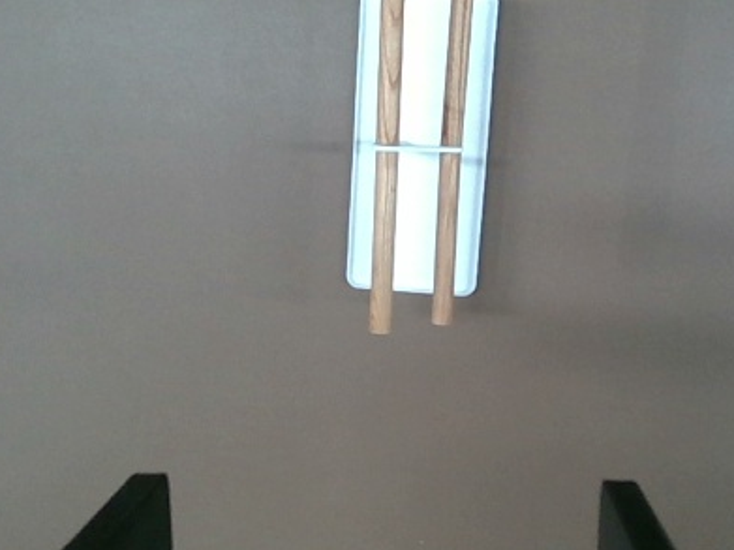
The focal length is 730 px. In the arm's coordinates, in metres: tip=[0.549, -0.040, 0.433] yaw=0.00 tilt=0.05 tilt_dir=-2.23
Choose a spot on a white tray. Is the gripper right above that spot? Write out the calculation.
White tray: pixel (428, 2)
Spot straight below the gripper: (433, 271)
Error right in the image: about -0.001 m
Error up in the image: about 0.190 m
Image right, in the arm's axes = (cos(yaw), sin(yaw)) = (cos(0.00), sin(0.00)) = (1.000, 0.000)
Image up, in the arm's axes = (-sin(yaw), cos(yaw)) = (0.000, 1.000)
Move = error right * image right + error up * image up = -0.001 * (1.000, 0.000) + 0.190 * (0.000, 1.000) = (-0.001, 0.190) m
Target = tip + move = (0.549, -0.040) + (-0.001, 0.190) = (0.548, 0.150) m
Length of the move = sqrt((-0.001)^2 + 0.190^2) = 0.190 m
Lined up (within 0.02 m)? 0.190 >= 0.02, so no
